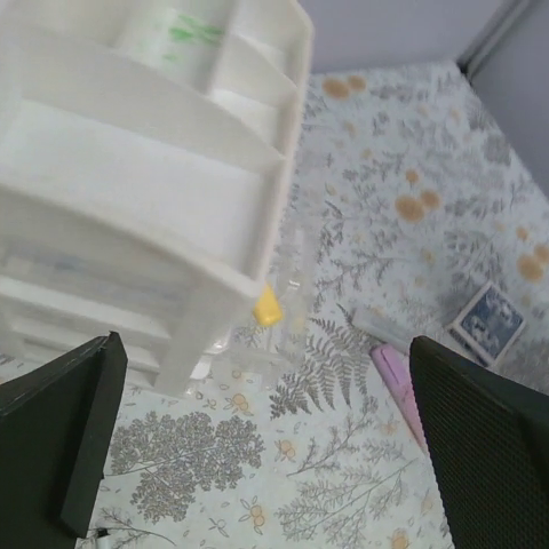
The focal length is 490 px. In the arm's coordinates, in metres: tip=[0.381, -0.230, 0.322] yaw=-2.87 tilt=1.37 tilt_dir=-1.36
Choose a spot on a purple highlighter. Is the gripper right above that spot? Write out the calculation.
Purple highlighter: pixel (391, 360)
Going straight down, the gripper lands at: (158, 467)
Error right in the picture ≈ 0.222 m
Error up in the picture ≈ 0.111 m
Picture right, in the arm's axes = (cos(yaw), sin(yaw)) = (cos(-2.87), sin(-2.87)) = (-0.963, -0.268)
Picture up, in the arm's axes = (-sin(yaw), cos(yaw)) = (0.268, -0.963)
Move = error right × picture right + error up × picture up = 0.222 × (-0.963, -0.268) + 0.111 × (0.268, -0.963) = (-0.184, -0.166) m
Goal = tip + move = (0.381, -0.230) + (-0.184, -0.166) = (0.197, -0.396) m
Distance to move = √((-0.184)² + (-0.166)²) = 0.248 m
Lined up (within 0.02 m)? 0.248 ≥ 0.02, so no
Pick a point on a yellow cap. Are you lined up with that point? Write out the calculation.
Yellow cap: pixel (273, 315)
Going straight down, the gripper lands at: (158, 467)
Error right in the picture ≈ 0.071 m
Error up in the picture ≈ 0.108 m
Picture right, in the arm's axes = (cos(yaw), sin(yaw)) = (cos(-2.87), sin(-2.87)) = (-0.963, -0.268)
Picture up, in the arm's axes = (-sin(yaw), cos(yaw)) = (0.268, -0.963)
Move = error right × picture right + error up × picture up = 0.071 × (-0.963, -0.268) + 0.108 × (0.268, -0.963) = (-0.039, -0.123) m
Goal = tip + move = (0.381, -0.230) + (-0.039, -0.123) = (0.342, -0.353) m
Distance to move = √((-0.039)² + (-0.123)²) = 0.129 m
Lined up (within 0.02 m)? 0.129 ≥ 0.02, so no
